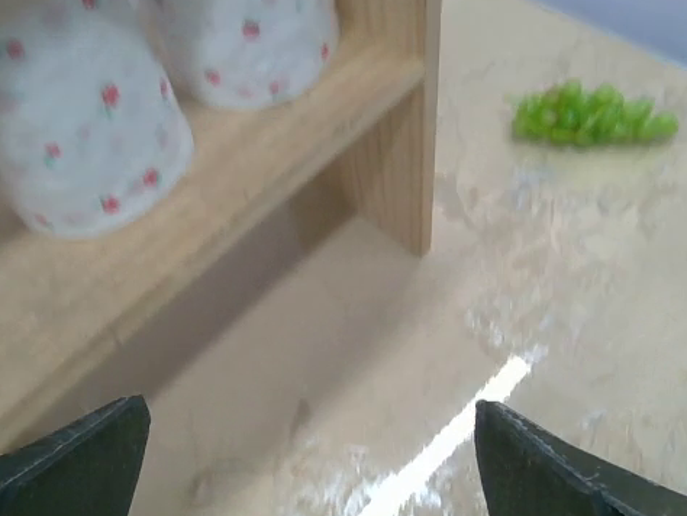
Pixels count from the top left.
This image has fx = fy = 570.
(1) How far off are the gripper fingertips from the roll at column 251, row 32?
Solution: It's 226mm.
